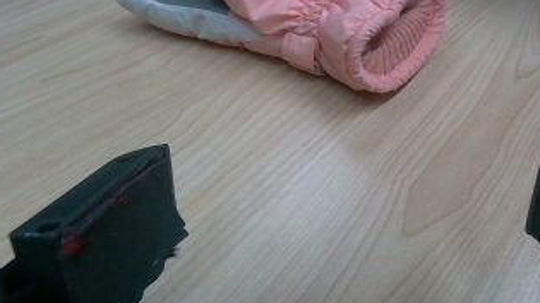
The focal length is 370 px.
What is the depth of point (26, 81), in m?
0.224
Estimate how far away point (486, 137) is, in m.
0.180
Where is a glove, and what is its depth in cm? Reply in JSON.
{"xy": [354, 26], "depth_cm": 17.8}
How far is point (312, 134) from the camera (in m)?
0.185
